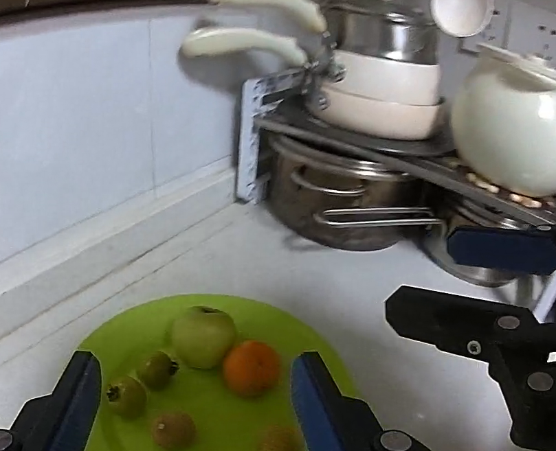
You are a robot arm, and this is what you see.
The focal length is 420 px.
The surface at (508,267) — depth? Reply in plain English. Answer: The surface at (508,267) sits about 17.1 cm away.
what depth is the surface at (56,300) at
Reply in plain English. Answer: I'd estimate 35.2 cm.
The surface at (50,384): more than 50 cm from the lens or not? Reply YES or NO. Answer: NO.
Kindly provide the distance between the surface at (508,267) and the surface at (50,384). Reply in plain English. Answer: Around 32.0 cm.
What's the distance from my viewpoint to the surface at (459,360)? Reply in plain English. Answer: The depth is 36.0 cm.
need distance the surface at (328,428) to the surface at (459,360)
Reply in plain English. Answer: Just about 32.7 cm.
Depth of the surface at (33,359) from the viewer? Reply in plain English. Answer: I'd say 29.6 cm.
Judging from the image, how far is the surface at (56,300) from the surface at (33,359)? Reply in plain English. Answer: Just about 7.0 cm.
